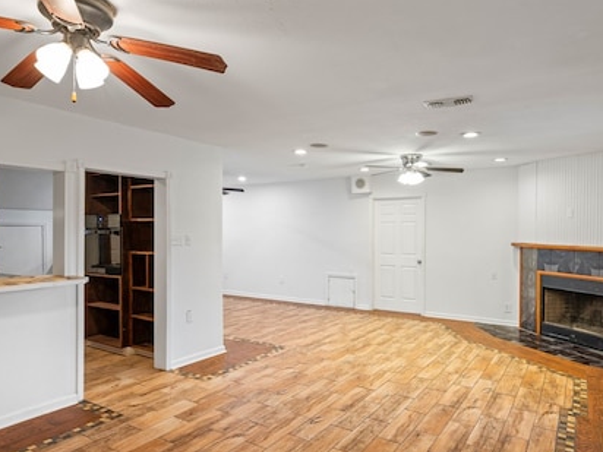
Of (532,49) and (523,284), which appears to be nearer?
(532,49)

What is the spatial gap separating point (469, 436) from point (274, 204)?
630cm

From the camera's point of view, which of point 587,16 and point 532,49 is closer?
point 587,16

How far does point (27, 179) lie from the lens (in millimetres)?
7034

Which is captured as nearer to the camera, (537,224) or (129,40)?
(129,40)

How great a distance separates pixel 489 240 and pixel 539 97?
4012mm

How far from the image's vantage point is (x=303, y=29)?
2.03 metres

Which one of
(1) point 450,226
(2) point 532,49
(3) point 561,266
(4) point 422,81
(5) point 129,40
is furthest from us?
(1) point 450,226

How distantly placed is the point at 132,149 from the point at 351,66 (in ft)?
8.11

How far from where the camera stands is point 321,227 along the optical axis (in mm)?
8249

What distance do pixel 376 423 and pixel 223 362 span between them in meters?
2.04

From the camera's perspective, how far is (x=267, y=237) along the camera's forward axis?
8920mm

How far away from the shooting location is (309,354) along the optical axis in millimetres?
5043

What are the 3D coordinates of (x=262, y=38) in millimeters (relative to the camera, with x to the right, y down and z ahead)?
(-190, -929, 2127)

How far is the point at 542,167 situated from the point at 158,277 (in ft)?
17.0

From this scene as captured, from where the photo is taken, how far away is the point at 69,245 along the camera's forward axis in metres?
3.64

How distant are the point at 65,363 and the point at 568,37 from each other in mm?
4154

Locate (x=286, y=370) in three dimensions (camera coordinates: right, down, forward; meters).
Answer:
(-0.15, 1.47, 4.48)

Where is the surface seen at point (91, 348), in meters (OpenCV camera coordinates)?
(-2.50, 1.46, 5.30)

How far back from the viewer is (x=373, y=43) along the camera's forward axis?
217 cm

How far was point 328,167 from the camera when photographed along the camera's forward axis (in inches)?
264

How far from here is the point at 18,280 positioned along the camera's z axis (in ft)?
11.2

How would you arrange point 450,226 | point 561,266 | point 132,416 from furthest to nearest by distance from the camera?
point 450,226 > point 561,266 > point 132,416
